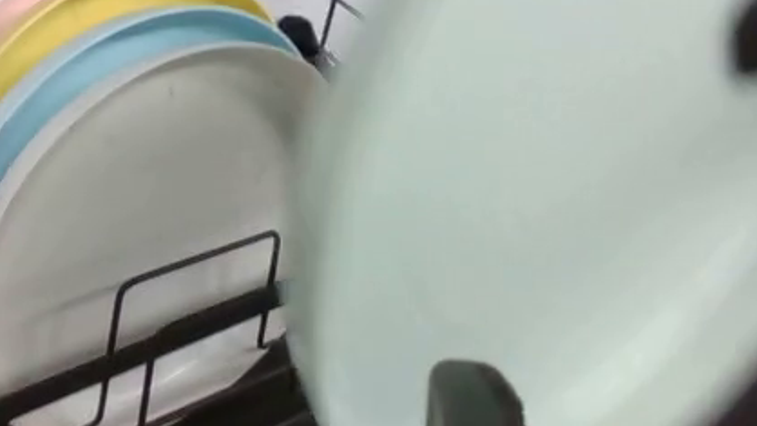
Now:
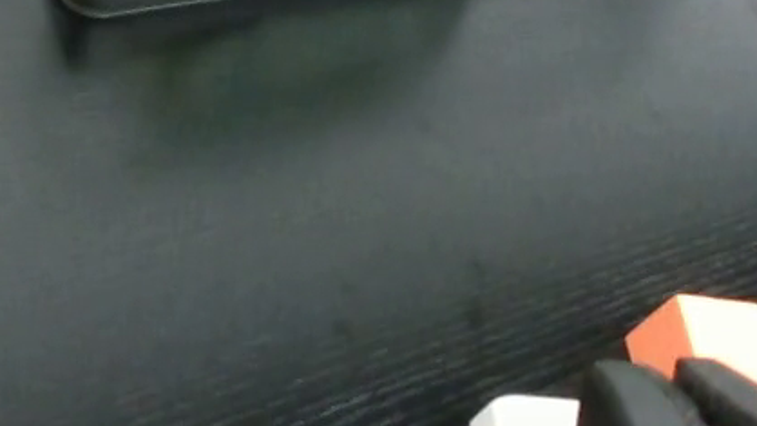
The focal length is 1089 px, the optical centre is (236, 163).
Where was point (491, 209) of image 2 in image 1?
out of view
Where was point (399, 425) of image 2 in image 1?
out of view
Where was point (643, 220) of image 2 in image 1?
out of view
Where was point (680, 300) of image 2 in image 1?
out of view
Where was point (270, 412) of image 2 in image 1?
out of view
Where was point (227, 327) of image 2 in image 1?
out of view
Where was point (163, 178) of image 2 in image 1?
out of view
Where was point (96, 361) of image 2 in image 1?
out of view
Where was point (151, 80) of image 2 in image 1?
out of view
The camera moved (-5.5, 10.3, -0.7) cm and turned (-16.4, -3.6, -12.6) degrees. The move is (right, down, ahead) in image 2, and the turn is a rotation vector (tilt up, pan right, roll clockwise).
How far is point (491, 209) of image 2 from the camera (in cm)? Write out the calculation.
Match in image 1: out of view, so can't triangulate
Estimated depth ≈ 45.6 cm
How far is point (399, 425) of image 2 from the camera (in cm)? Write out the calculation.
Match in image 1: out of view, so can't triangulate
Estimated depth ≈ 38.5 cm
